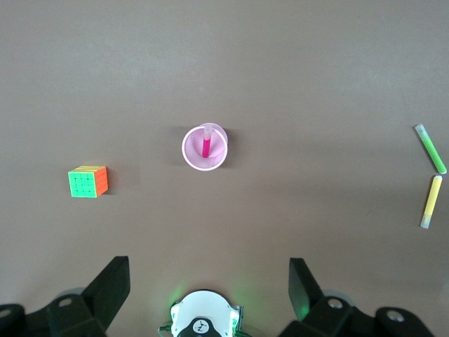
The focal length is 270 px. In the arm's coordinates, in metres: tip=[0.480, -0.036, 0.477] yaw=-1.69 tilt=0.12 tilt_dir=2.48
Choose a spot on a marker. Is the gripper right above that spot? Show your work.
Marker: at (205, 144)
Going straight down, the gripper lands at: (235, 158)
Error right in the image ≈ -0.061 m
Error up in the image ≈ 0.039 m
Image right, in the arm's axes = (cos(yaw), sin(yaw)) = (cos(-1.69), sin(-1.69)) = (-0.119, -0.993)
Image up, in the arm's axes = (-sin(yaw), cos(yaw)) = (0.993, -0.119)
Move = error right · image right + error up · image up = -0.061 · (-0.119, -0.993) + 0.039 · (0.993, -0.119) = (0.046, 0.056) m
Target = tip + move = (0.480, -0.036) + (0.046, 0.056) = (0.526, 0.020) m
Distance to move = √(0.046² + 0.056²) = 0.072 m
Lined up (within 0.02 m)? 0.072 ≥ 0.02, so no
